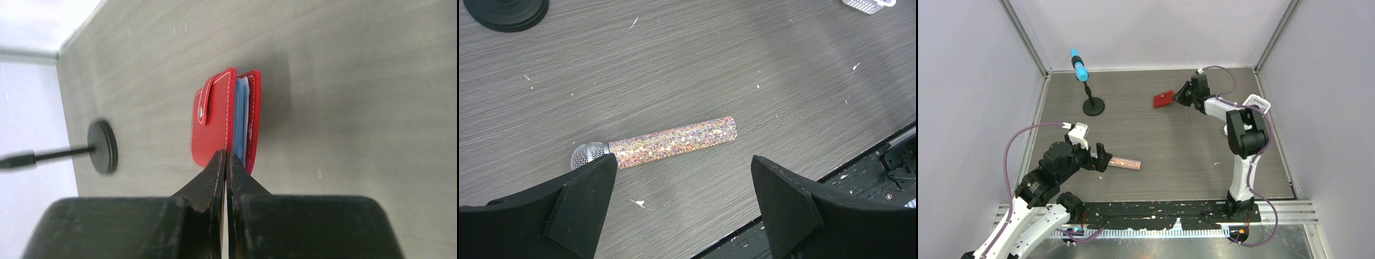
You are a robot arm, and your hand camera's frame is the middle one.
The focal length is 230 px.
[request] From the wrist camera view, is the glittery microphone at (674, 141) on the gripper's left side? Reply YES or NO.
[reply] YES
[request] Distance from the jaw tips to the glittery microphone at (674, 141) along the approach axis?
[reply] About 11 centimetres.
